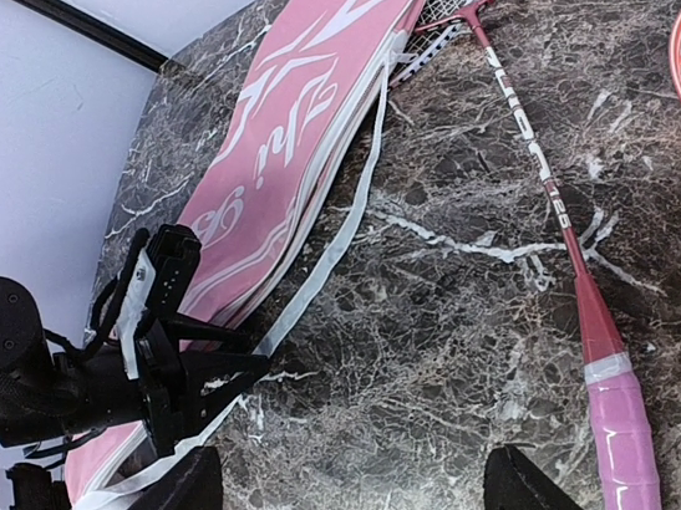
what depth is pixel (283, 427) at 29.4 cm.
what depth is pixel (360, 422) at 25.4 cm.
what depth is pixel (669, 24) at 17.9 cm.
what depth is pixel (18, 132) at 57.1 cm.
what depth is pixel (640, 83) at 18.9 cm.
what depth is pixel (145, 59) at 72.7 cm.
